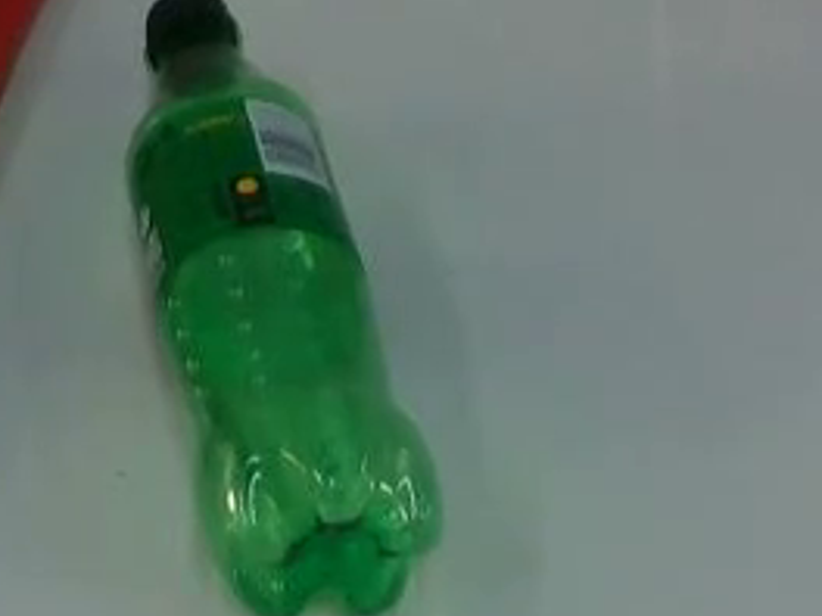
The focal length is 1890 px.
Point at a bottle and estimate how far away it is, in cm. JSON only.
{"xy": [319, 490], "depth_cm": 46.9}
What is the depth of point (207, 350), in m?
0.504
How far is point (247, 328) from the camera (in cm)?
50.0
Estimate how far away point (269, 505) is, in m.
0.472
